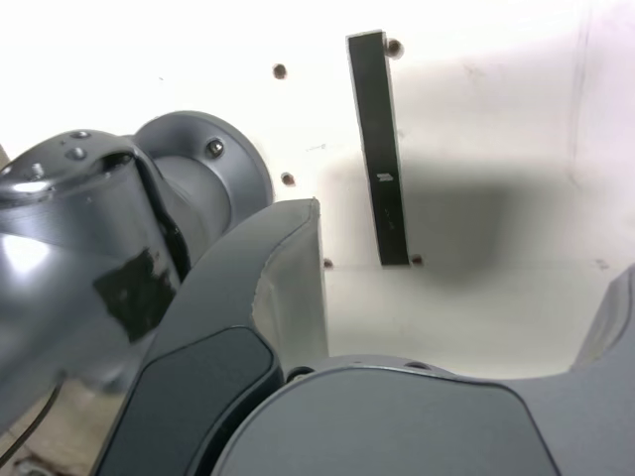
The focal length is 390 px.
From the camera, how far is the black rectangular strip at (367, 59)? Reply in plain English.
The distance between the lens and the black rectangular strip at (367, 59) is 0.206 m.
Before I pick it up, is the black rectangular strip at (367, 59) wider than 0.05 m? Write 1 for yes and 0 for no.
0
